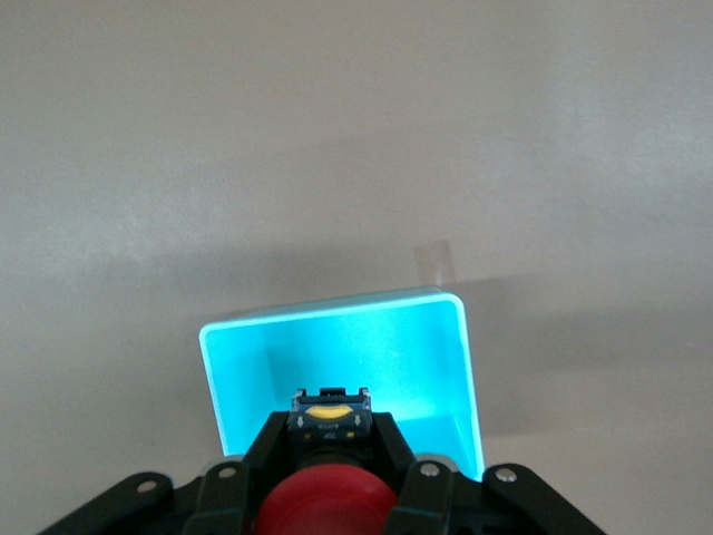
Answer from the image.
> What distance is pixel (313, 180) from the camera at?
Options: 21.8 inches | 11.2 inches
11.2 inches
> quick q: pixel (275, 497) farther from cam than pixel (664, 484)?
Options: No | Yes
No
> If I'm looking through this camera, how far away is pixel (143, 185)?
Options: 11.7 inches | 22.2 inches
11.7 inches
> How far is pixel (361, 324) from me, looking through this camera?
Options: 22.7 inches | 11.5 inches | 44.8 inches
11.5 inches
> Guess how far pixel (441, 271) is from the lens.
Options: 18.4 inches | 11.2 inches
11.2 inches
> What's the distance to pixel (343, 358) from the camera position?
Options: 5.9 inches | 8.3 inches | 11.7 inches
11.7 inches
